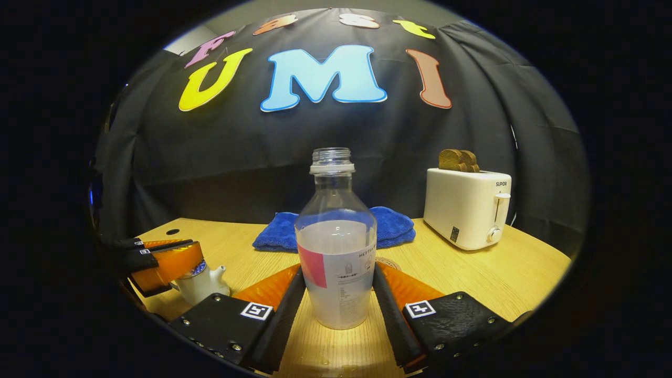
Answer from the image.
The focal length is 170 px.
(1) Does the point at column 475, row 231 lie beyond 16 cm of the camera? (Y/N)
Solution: Y
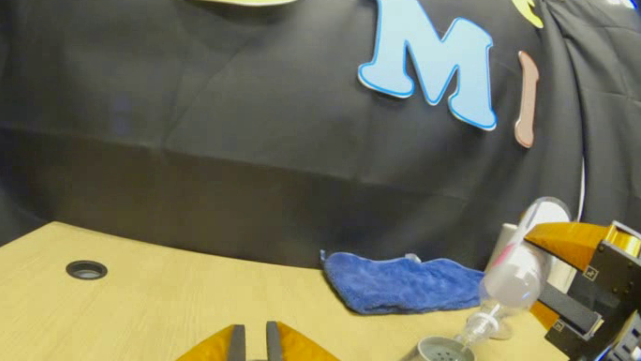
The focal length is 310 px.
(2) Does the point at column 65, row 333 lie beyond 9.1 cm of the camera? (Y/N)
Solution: Y
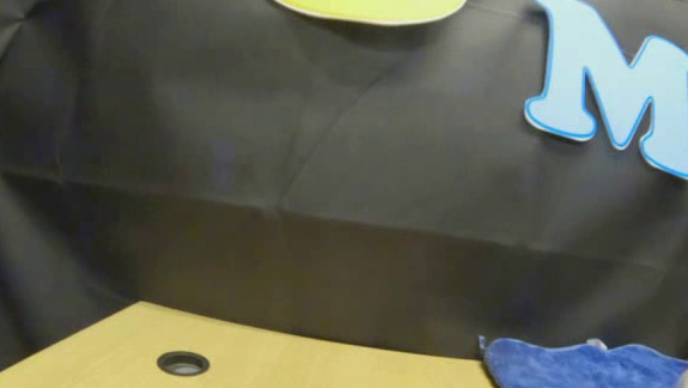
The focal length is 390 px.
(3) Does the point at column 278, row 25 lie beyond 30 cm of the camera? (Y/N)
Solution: Y
